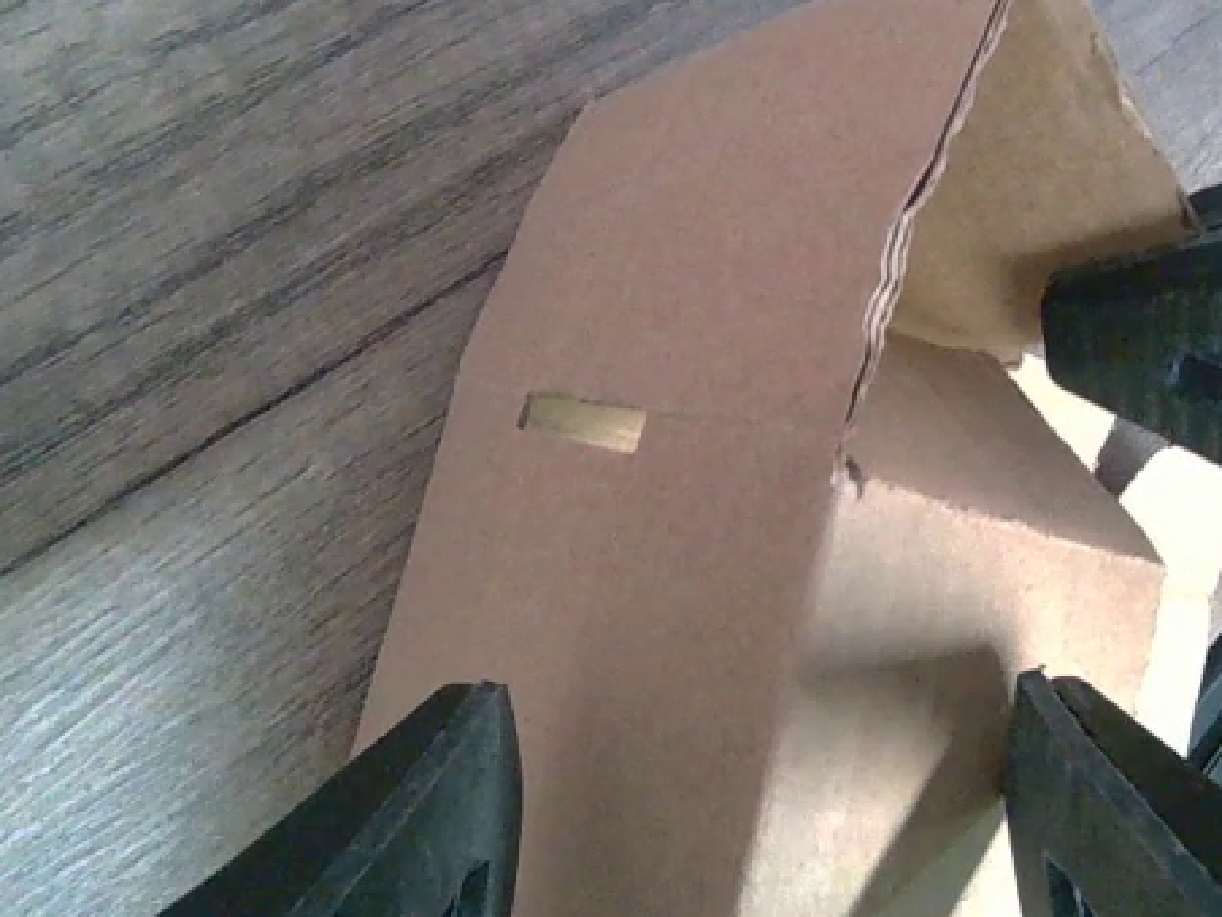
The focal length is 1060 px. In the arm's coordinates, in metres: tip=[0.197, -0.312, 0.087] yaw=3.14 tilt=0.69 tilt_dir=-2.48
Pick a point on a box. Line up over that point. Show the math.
Box: pixel (690, 482)
Going straight down, the gripper lands at: (763, 741)
Offset right in the image ≈ -0.006 m
Offset up in the image ≈ 0.023 m
Image right, in the arm's axes = (cos(yaw), sin(yaw)) = (cos(3.14), sin(3.14)) = (-1.000, 0.002)
Image up, in the arm's axes = (-sin(yaw), cos(yaw)) = (-0.002, -1.000)
Move = offset right * image right + offset up * image up = -0.006 * (-1.000, 0.002) + 0.023 * (-0.002, -1.000) = (0.006, -0.023) m
Target = tip + move = (0.197, -0.312) + (0.006, -0.023) = (0.203, -0.335) m
Distance to move = sqrt(0.006^2 + (-0.023)^2) = 0.024 m
Already lined up (within 0.02 m)? 0.024 >= 0.02, so no
